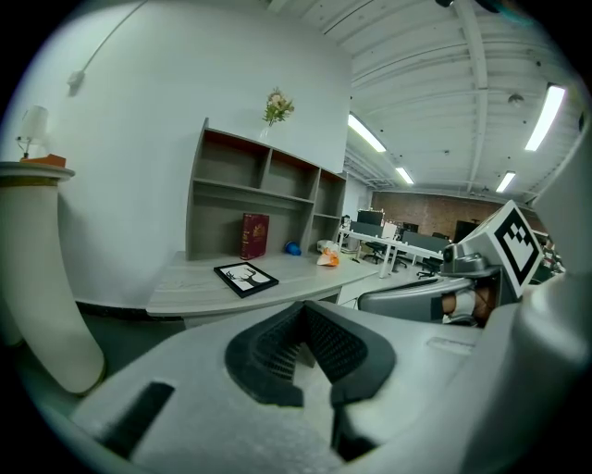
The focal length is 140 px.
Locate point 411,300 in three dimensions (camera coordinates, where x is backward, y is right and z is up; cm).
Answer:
(-9.3, 9.4, -5.4)

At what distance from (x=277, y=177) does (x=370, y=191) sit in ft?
15.972

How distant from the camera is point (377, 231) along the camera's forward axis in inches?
100.03

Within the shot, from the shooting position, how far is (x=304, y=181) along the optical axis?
852 mm

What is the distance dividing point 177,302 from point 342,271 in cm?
68.7

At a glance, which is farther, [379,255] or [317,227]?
[379,255]

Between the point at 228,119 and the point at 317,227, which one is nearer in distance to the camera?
the point at 228,119

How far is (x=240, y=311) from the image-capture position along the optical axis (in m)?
0.333

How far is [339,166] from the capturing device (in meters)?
1.009

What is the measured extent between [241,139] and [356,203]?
4.565 metres

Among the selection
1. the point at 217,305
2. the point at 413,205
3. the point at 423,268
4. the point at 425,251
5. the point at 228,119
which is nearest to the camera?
the point at 217,305

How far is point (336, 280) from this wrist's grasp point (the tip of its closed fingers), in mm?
521

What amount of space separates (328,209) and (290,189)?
1.122 ft

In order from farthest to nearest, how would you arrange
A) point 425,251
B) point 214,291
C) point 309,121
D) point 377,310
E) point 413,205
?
point 413,205 > point 425,251 > point 309,121 > point 214,291 > point 377,310

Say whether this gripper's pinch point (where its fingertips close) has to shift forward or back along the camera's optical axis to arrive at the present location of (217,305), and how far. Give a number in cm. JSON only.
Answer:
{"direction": "forward", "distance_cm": 19.7}

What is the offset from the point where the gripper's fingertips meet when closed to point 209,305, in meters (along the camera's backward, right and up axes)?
(-0.187, -0.235, -0.122)

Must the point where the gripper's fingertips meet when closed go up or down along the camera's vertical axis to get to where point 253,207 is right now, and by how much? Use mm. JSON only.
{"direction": "up", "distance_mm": 206}

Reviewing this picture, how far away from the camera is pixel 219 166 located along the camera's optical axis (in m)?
0.581

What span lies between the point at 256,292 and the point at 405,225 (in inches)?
162.21

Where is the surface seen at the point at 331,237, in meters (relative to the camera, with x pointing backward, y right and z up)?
(-0.991, 0.233, -0.011)

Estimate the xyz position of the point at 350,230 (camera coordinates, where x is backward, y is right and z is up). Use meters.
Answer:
(-2.980, 1.121, 0.110)

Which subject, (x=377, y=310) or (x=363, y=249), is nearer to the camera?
(x=377, y=310)

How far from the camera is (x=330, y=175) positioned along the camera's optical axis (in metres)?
0.841

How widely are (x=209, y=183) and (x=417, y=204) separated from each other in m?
5.648

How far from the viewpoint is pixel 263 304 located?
1.183 feet

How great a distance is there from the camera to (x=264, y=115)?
62.1cm

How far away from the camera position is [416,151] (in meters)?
2.232
